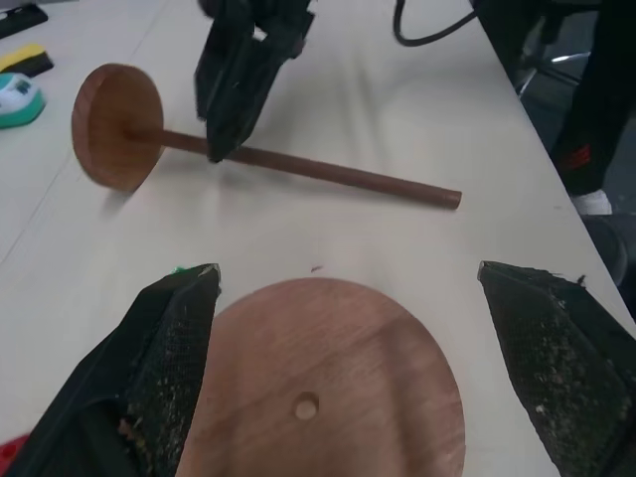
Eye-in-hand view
Which of point (543, 369) and point (255, 177) is at the front, depth-wise?
Answer:
point (543, 369)
Distance of point (306, 129) relative to point (362, 142) (m)? Round it. Digits only.
Answer:
0.05
farther from camera: point (326, 292) or point (306, 129)?
Answer:
point (306, 129)
depth from camera for point (196, 394)
Answer in m. Round it. Digits only.
Answer:
0.08
i need the depth for point (362, 142)
Answer in m. Round it. Digits only.
Answer:
0.30
Report the depth value at point (33, 406). Answer in m. Round it. Digits only.
Answer:
0.21
What's the spatial distance between point (326, 292) and point (255, 177) (m)? Round it. Digits only.
Answer:
0.12
